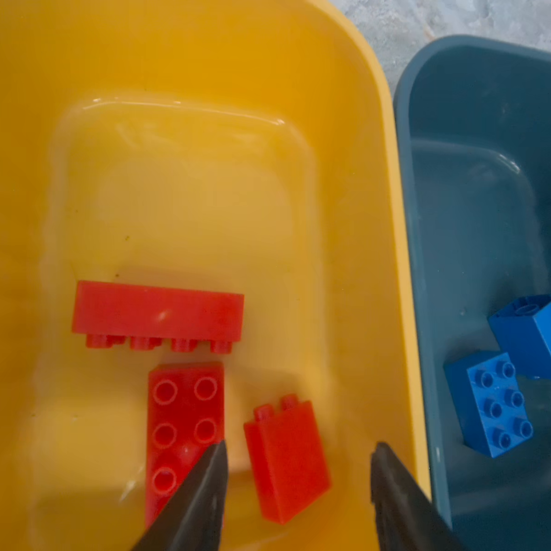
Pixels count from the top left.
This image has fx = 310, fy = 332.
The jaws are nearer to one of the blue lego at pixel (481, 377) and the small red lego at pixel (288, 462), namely the small red lego.
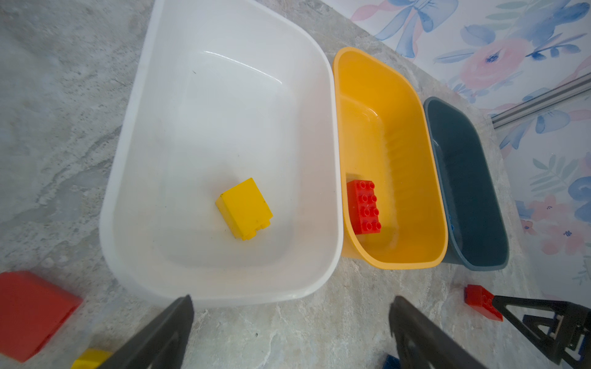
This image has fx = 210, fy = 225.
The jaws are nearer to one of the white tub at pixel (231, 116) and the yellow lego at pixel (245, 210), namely the yellow lego.
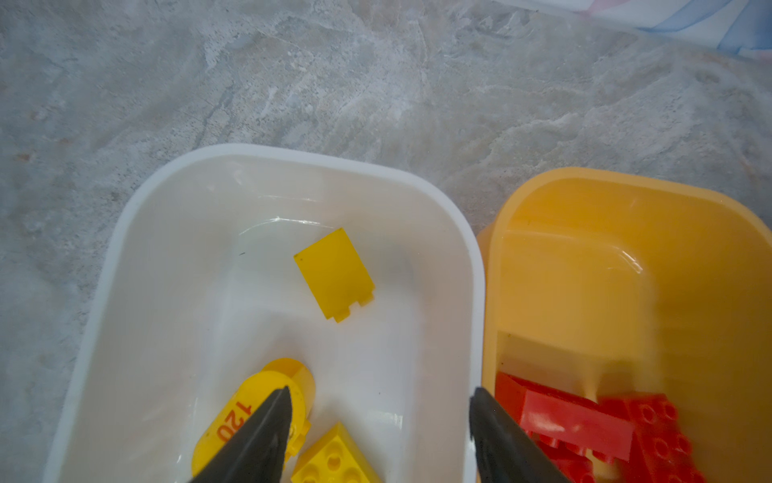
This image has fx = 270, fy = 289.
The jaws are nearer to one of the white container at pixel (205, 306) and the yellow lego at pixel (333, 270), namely the yellow lego.
